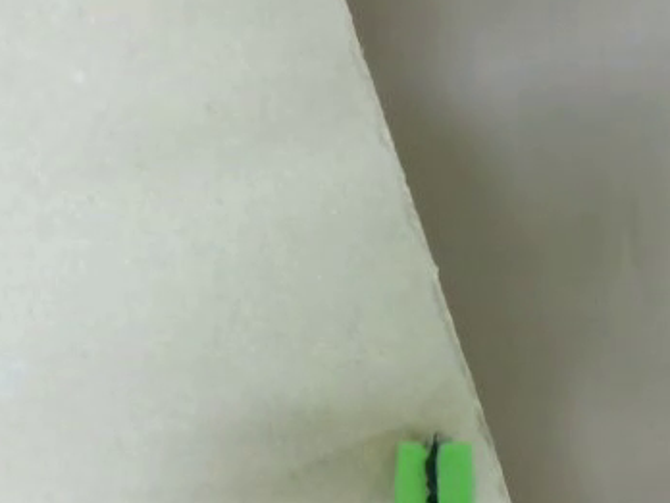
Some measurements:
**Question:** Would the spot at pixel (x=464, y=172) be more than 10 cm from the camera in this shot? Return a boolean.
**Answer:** true

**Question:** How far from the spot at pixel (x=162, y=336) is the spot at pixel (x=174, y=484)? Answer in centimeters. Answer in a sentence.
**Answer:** It comes to 3.7 cm.

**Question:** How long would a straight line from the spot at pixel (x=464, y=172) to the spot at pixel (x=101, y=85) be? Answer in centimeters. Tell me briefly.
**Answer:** Approximately 11.3 cm.

